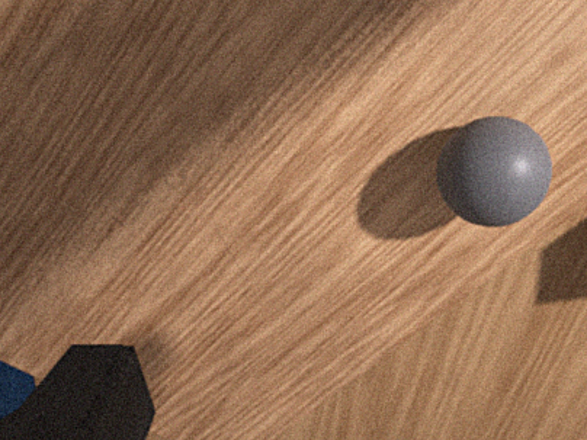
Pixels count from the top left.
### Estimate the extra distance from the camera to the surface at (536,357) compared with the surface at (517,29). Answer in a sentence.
Compared with the surface at (517,29), the surface at (536,357) is farther from the lens by 9.4 centimeters.

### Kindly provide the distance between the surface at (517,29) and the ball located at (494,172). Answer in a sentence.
The estimated distance from the ball located at (494,172) to the surface at (517,29) is 6.3 centimeters.

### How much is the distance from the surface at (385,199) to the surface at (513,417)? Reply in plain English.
Straight-line distance, the surface at (385,199) to the surface at (513,417): 19.6 centimeters.

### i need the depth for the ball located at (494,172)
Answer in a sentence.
From where the picture was taken, the ball located at (494,172) is about 17.6 centimeters away.

